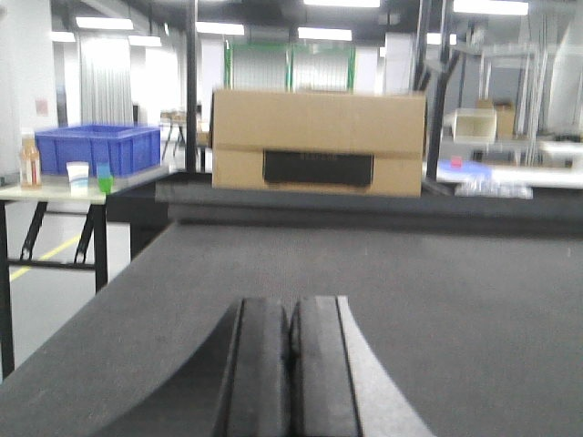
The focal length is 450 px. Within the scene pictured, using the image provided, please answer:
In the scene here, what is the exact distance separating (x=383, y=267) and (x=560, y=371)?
12.63 inches

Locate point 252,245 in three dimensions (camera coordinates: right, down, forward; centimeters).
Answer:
(-5.3, 9.0, 85.3)

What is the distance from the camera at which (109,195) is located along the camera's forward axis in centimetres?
136.1

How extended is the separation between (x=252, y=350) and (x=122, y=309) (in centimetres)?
53.0

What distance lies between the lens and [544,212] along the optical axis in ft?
3.19

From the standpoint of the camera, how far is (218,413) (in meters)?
0.07

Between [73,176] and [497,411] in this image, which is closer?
[497,411]

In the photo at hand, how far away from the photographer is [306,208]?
3.224ft

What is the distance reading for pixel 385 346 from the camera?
503mm

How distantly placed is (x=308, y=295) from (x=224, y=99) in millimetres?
510

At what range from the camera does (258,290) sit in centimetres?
64.3

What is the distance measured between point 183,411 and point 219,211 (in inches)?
36.30

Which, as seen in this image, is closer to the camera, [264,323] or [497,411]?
[264,323]

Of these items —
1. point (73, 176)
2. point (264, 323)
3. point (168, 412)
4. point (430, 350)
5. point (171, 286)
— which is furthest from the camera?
point (73, 176)

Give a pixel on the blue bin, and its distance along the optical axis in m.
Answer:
[97,148], 1.511 m

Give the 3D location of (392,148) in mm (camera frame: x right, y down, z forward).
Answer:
(242, -108, 982)

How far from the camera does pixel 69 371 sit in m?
0.43

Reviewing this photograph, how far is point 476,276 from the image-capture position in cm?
73.2
